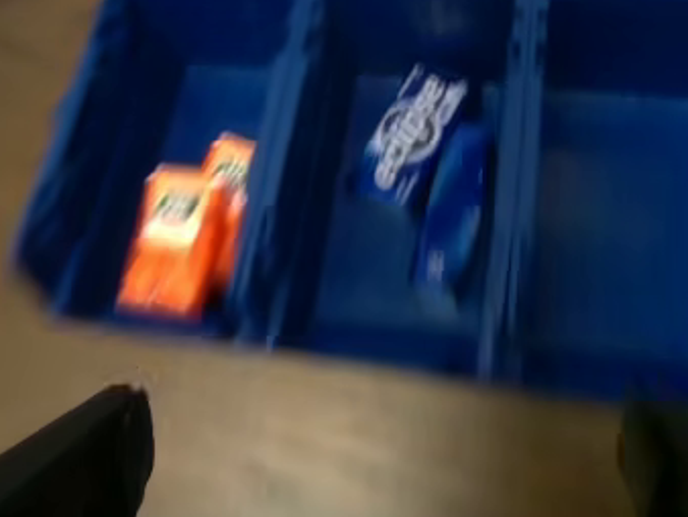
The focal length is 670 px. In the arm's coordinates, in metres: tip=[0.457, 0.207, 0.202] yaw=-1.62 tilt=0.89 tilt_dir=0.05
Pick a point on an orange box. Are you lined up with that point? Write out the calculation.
Orange box: pixel (167, 279)
Spot straight below the gripper: (454, 439)
Error right in the image ≈ -0.122 m
Error up in the image ≈ 0.062 m
Image right, in the arm's axes = (cos(yaw), sin(yaw)) = (cos(-1.62), sin(-1.62)) = (-0.049, -0.999)
Image up, in the arm's axes = (-sin(yaw), cos(yaw)) = (0.999, -0.049)
Move = error right · image right + error up · image up = -0.122 · (-0.049, -0.999) + 0.062 · (0.999, -0.049) = (0.068, 0.119) m
Target = tip + move = (0.457, 0.207) + (0.068, 0.119) = (0.525, 0.326) m
Distance to move = √(0.068² + 0.119²) = 0.137 m
Lined up (within 0.02 m)? 0.137 ≥ 0.02, so no
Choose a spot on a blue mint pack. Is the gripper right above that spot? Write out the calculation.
Blue mint pack: pixel (422, 119)
Spot straight below the gripper: (454, 439)
Error right in the image ≈ -0.012 m
Error up in the image ≈ 0.146 m
Image right, in the arm's axes = (cos(yaw), sin(yaw)) = (cos(-1.62), sin(-1.62)) = (-0.049, -0.999)
Image up, in the arm's axes = (-sin(yaw), cos(yaw)) = (0.999, -0.049)
Move = error right · image right + error up · image up = -0.012 · (-0.049, -0.999) + 0.146 · (0.999, -0.049) = (0.146, 0.005) m
Target = tip + move = (0.457, 0.207) + (0.146, 0.005) = (0.603, 0.212) m
Distance to move = √(0.146² + 0.005²) = 0.146 m
Lined up (within 0.02 m)? 0.146 ≥ 0.02, so no
